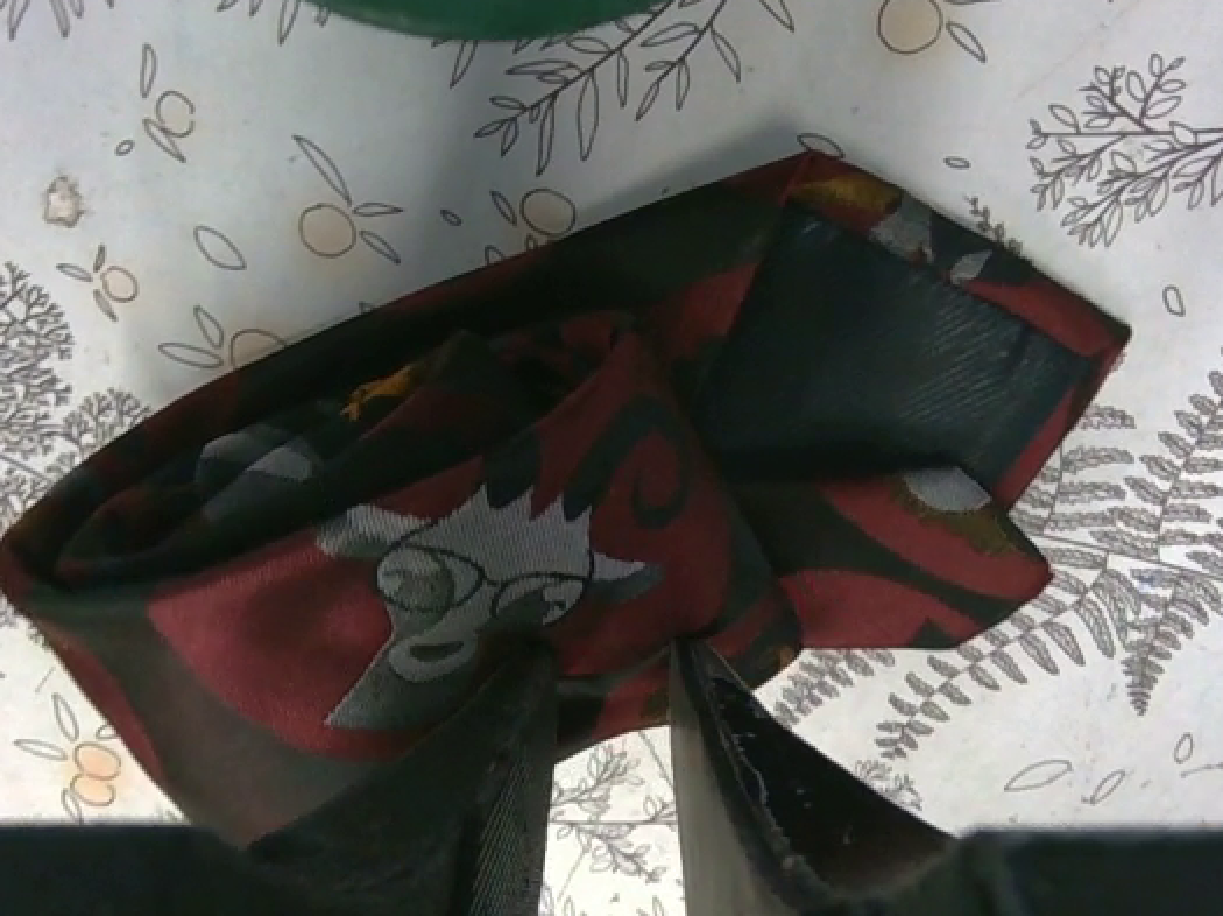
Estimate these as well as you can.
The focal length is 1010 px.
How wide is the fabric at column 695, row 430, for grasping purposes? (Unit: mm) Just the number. 71
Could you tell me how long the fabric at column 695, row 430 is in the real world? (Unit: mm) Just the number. 150
